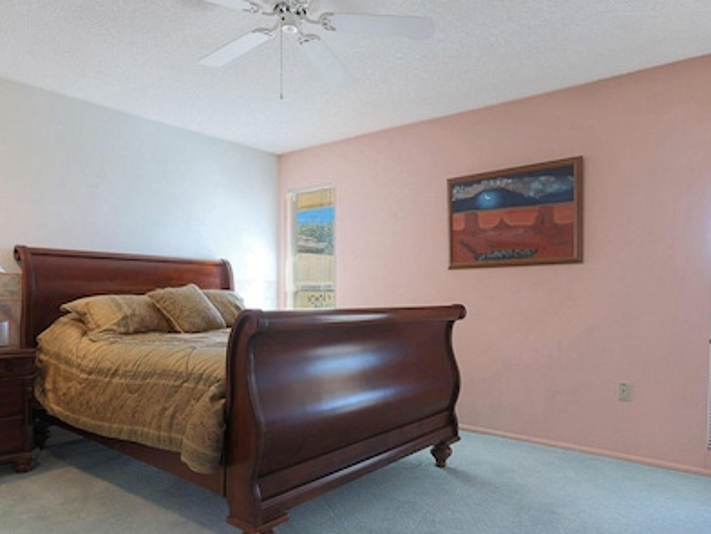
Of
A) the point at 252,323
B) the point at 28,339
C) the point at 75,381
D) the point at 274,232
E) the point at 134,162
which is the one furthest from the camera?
the point at 274,232

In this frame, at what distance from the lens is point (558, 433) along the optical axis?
342 cm

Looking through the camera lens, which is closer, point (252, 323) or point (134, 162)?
point (252, 323)

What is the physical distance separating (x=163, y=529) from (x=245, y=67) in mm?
2618

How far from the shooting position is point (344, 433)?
7.53ft

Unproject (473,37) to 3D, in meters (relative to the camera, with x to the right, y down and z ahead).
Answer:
(0.65, -1.27, 2.84)

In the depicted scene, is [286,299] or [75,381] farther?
[286,299]

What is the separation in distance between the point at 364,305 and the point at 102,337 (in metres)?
2.25

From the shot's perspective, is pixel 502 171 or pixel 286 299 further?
pixel 286 299

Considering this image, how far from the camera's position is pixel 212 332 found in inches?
141

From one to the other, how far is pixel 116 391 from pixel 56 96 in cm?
239

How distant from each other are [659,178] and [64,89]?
4044mm

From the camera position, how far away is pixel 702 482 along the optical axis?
2.72 metres

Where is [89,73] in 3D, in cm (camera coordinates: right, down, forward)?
(-172, -125, 337)

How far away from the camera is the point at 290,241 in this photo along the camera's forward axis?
17.3 feet

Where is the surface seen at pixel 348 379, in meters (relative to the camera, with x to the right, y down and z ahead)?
(-0.03, 0.53, 2.37)

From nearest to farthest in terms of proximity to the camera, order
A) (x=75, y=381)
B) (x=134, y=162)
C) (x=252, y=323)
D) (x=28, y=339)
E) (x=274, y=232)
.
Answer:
(x=252, y=323), (x=75, y=381), (x=28, y=339), (x=134, y=162), (x=274, y=232)

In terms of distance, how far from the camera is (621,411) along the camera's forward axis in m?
3.17

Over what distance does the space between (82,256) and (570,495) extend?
3543 millimetres

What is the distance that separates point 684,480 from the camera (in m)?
2.74

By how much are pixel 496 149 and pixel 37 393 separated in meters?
3.60

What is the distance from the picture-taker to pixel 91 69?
10.9ft

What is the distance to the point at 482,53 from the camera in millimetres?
3031
